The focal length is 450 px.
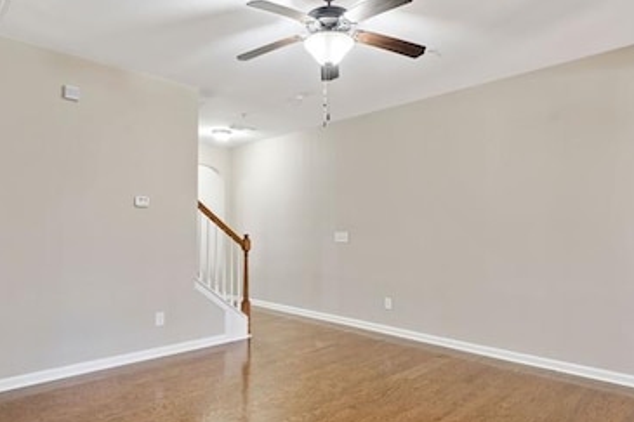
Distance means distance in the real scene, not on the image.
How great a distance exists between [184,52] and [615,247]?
377 cm

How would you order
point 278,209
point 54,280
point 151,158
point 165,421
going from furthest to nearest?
1. point 278,209
2. point 151,158
3. point 54,280
4. point 165,421

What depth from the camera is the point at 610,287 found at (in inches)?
144

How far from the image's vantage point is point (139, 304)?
13.2 feet

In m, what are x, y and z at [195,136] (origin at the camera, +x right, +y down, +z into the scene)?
(-1.22, -0.74, 4.46)

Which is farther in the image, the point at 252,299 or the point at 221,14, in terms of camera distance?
the point at 252,299

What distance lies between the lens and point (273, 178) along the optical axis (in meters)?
6.63

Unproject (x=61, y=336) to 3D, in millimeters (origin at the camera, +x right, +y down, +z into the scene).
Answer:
(-2052, 1005, 3521)

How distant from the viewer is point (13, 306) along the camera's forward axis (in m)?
3.27

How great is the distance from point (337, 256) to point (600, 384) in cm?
303

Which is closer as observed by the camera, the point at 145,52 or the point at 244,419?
the point at 244,419

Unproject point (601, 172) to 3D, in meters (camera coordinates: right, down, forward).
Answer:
(2.30, -0.31, 3.73)

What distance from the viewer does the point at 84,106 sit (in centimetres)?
369

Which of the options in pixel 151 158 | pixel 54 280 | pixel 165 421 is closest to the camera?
pixel 165 421

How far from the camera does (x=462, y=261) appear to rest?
4.57 meters

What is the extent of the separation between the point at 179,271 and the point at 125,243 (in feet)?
2.00

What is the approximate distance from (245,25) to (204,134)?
353 cm

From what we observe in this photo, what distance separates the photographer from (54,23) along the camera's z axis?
3062mm

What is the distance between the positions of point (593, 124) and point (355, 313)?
319 cm

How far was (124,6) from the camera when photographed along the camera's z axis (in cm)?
283

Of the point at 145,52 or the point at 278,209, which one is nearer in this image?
the point at 145,52

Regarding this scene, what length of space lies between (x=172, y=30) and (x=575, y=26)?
2827mm

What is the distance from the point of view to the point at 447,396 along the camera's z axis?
324 cm
